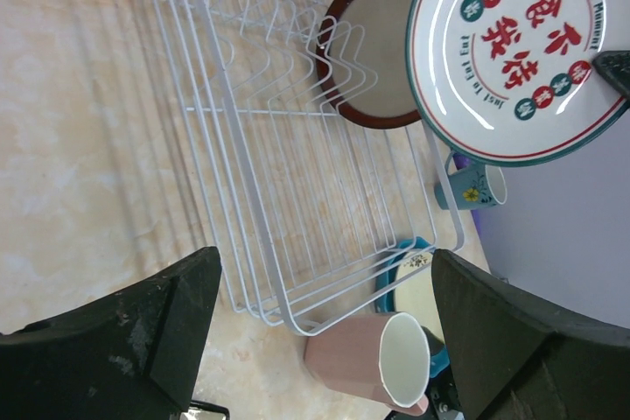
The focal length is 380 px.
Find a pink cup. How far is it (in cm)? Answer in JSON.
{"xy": [367, 356], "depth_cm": 33.4}
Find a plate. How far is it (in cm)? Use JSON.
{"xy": [516, 101], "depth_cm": 31.4}
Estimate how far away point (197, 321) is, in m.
0.123
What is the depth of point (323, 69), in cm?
51.9
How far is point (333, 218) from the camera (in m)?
0.489
